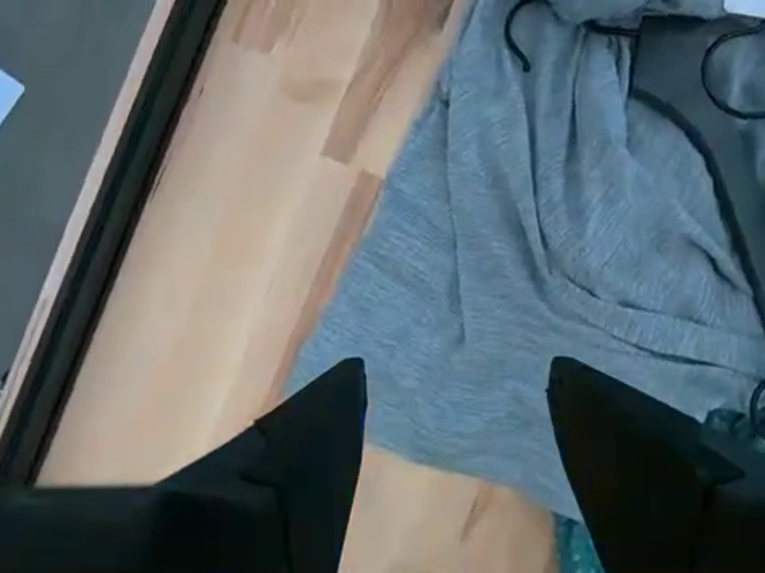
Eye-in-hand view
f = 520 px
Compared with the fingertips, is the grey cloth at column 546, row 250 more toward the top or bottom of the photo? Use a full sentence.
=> The grey cloth at column 546, row 250 is nearer the top of the photo than the fingertips.
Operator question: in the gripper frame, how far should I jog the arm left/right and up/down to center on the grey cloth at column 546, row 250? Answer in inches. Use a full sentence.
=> To center the grey cloth at column 546, row 250 on the tool axis, the gripper moves 2.5 in to the right and 0.9 in down.
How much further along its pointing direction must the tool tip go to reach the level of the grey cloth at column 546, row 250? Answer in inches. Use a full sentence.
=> The approach-axis offset between the TCP and the grey cloth at column 546, row 250 is 7.5 in.
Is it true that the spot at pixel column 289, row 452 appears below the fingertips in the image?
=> Yes.
